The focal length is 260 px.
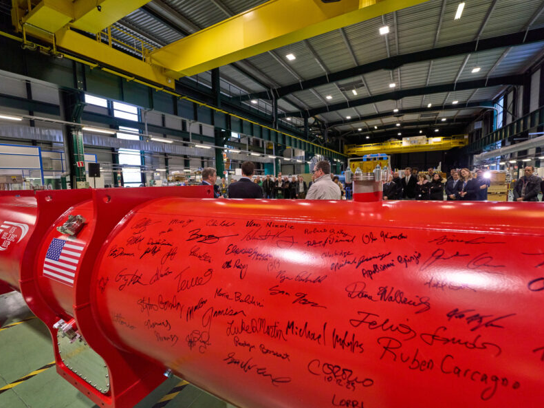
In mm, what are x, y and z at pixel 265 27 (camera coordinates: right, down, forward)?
(-134, -3663, 5311)

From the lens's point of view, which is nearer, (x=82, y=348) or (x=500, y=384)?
(x=500, y=384)

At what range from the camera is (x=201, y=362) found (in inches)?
39.2

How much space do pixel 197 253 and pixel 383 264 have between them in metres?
0.71

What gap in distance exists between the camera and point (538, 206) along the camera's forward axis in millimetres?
850

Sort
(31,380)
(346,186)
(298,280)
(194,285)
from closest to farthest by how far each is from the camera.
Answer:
(298,280)
(194,285)
(31,380)
(346,186)

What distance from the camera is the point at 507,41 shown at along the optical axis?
9.17 meters

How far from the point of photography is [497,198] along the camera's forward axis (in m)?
8.00

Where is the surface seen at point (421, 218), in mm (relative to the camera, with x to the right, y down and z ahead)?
(509, 49, 880)

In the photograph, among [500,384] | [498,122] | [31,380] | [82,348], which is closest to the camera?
[500,384]

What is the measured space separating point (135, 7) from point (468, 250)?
19.4 ft

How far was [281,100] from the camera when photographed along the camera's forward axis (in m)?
15.2

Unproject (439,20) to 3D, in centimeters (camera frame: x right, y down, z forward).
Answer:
(523, -573, 812)

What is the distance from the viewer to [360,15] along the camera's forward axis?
486cm

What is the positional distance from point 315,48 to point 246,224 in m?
10.2

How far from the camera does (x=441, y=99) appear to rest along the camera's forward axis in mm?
17542

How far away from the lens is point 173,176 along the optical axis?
40.1 feet

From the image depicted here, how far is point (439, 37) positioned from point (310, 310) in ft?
38.7

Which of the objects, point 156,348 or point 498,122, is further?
point 498,122

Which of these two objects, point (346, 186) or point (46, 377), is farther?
point (346, 186)

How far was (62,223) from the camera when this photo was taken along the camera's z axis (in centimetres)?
170

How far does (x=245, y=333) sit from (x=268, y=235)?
35cm

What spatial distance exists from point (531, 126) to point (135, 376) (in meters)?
15.8
